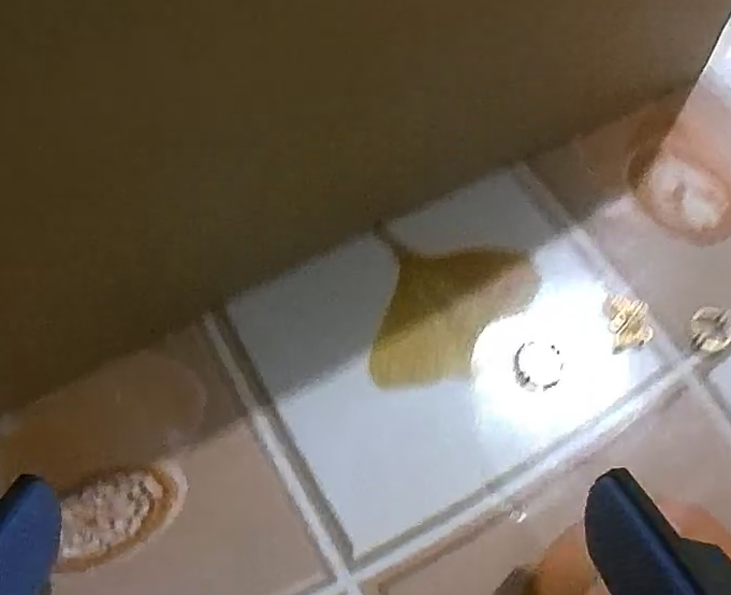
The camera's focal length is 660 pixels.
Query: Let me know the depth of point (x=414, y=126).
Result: Depth: 13.9 cm.
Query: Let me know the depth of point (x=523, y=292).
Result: Depth: 16.4 cm.
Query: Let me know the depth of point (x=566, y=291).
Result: Depth: 16.5 cm.
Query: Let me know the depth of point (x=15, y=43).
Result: Depth: 7.0 cm.
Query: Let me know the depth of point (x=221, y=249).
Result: Depth: 13.6 cm.
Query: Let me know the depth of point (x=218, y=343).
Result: Depth: 15.2 cm.
